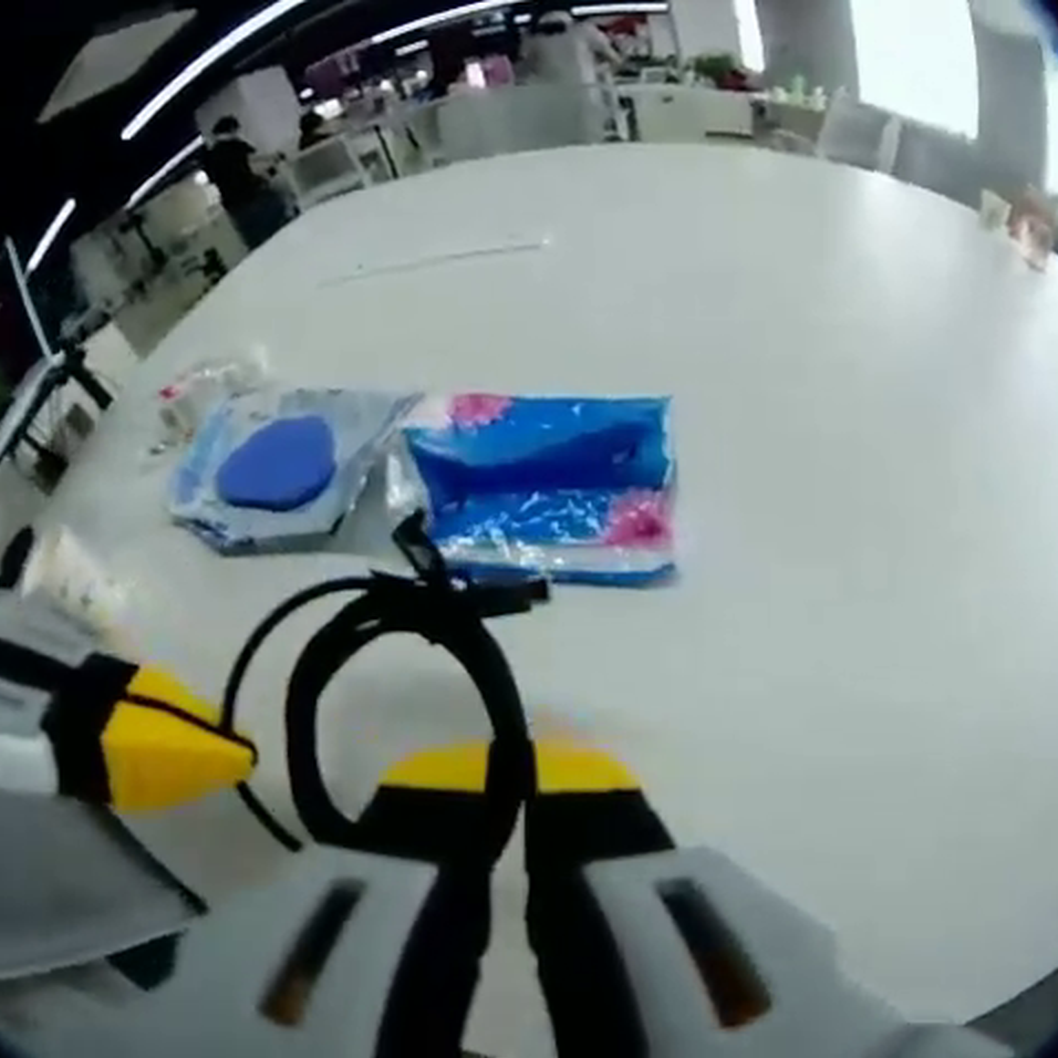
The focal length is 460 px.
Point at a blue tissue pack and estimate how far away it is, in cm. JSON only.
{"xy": [541, 485], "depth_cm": 21.9}
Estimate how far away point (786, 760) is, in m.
0.138
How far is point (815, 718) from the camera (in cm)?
14.2
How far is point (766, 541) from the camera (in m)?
0.187
